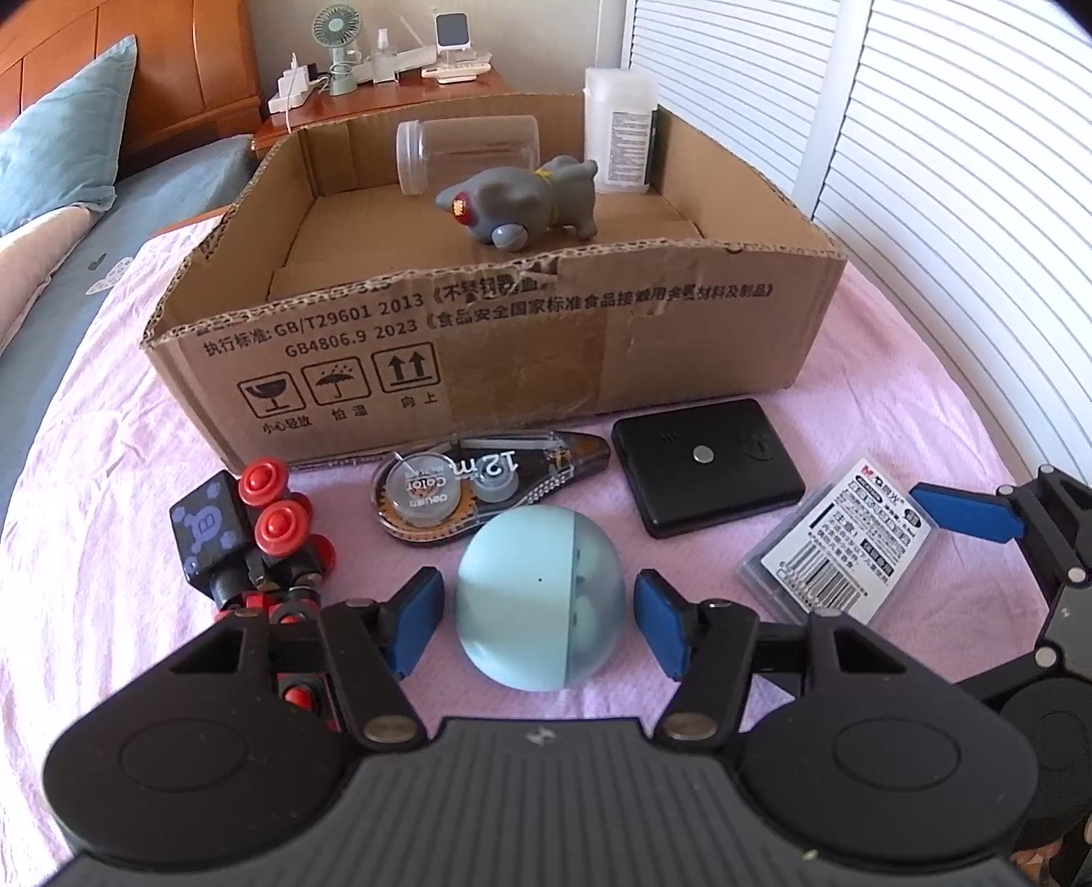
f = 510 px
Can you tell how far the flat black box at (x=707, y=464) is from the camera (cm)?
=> It's roughly 18.5 centimeters from the lens.
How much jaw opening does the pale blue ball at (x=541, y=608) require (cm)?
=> Maybe 4.9 centimeters.
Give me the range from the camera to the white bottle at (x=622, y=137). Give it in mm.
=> I'd estimate 269 millimeters.
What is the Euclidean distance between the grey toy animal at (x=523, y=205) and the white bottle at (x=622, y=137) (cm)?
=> Best guess: 11.8 centimeters.
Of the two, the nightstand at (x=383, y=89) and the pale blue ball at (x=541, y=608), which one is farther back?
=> The nightstand is further.
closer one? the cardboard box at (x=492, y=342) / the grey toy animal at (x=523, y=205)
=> The cardboard box is nearer.
